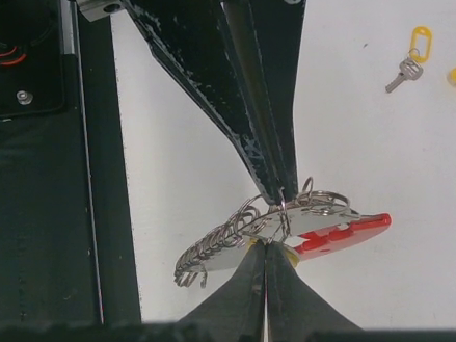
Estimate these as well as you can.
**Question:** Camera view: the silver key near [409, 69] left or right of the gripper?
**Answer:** right

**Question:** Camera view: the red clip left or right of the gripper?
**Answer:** right

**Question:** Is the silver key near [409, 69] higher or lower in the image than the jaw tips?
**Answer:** higher

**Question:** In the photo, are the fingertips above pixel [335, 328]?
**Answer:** yes

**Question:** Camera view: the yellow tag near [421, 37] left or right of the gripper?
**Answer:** right

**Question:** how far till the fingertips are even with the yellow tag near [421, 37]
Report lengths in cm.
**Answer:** 36.1

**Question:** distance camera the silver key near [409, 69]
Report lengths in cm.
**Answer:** 44.8

